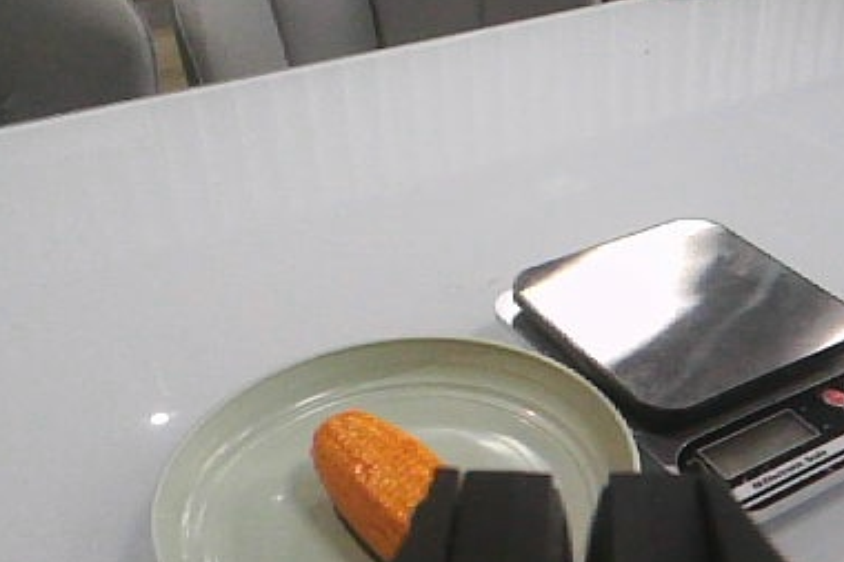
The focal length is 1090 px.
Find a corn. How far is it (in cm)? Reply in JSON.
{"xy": [374, 465], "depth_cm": 43.3}
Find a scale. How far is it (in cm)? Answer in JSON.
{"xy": [740, 369], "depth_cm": 50.1}
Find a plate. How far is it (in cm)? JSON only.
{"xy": [256, 554], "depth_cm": 43.8}
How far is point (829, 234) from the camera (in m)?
0.689
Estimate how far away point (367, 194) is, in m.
0.735
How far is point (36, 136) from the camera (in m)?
0.811
